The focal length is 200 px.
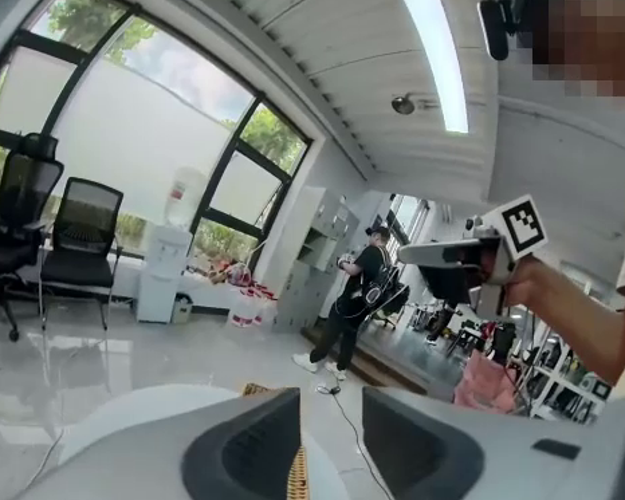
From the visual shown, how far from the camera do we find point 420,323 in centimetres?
536.2

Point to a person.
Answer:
(358, 292)

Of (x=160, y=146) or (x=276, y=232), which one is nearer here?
(x=160, y=146)

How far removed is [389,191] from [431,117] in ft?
4.840

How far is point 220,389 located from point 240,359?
1.385 m

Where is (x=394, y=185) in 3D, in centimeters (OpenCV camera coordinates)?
(132.5, -108.9, 315.6)

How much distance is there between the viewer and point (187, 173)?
1513 millimetres

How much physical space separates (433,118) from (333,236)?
179.9 cm

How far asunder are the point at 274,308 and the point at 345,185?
2.173 m

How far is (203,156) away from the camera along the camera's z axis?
2047mm

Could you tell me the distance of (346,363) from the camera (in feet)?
6.307

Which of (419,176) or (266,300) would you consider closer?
(266,300)

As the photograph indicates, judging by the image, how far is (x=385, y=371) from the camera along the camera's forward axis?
6.943 feet

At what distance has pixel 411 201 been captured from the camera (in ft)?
17.958

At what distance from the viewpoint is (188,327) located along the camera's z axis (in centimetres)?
168.7

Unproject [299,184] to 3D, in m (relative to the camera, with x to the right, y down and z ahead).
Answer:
(-0.171, -0.867, 2.664)

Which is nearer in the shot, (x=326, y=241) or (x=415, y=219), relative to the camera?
(x=326, y=241)

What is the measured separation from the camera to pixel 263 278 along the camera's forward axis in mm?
2526
